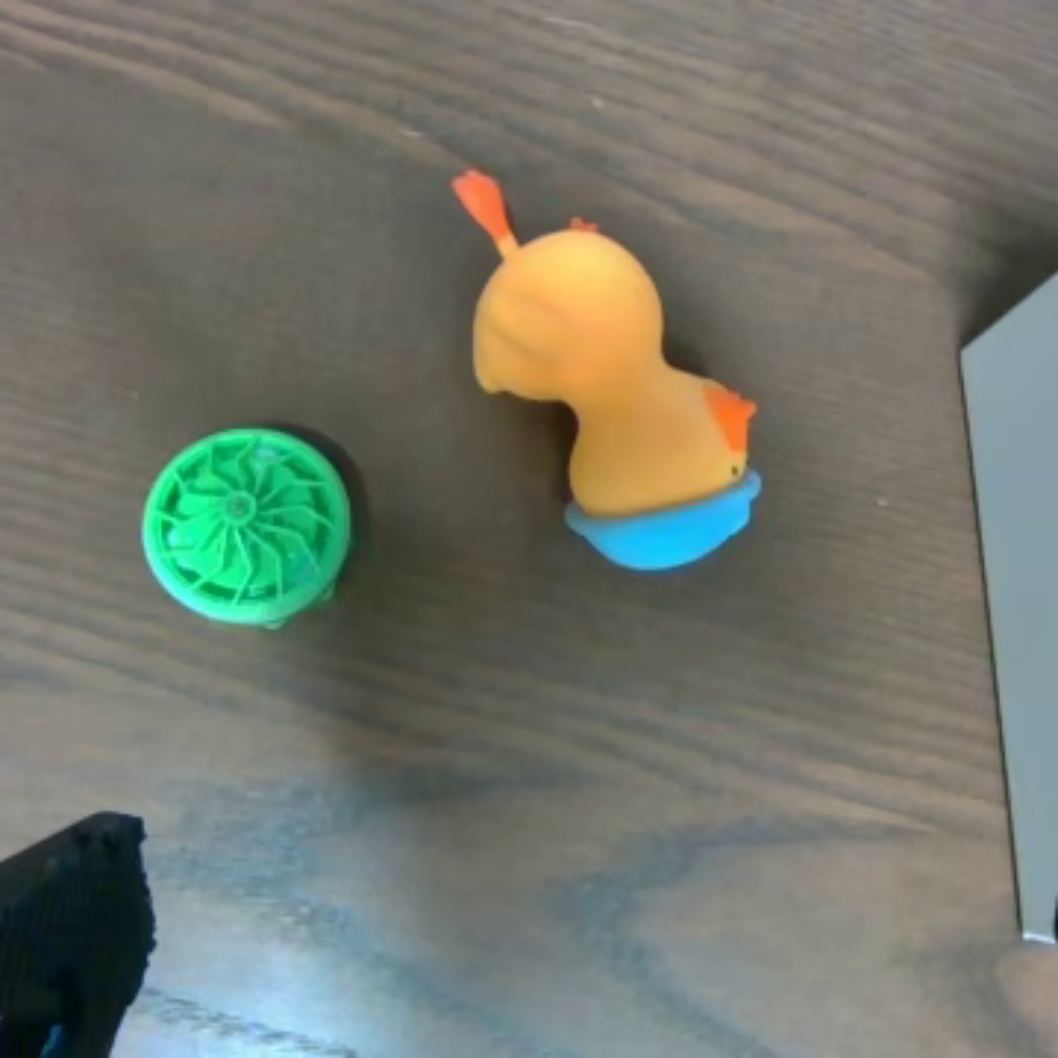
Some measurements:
Would shifting the green round toy at column 248, row 501 a little to the right in the picture bring it closer to the orange duck toy at column 568, row 318 there? Answer: Yes
Mirror the photo across its vertical centre line. From the orange duck toy at column 568, row 318, which way is the green round toy at column 248, row 501 now, right or left? Answer: Right
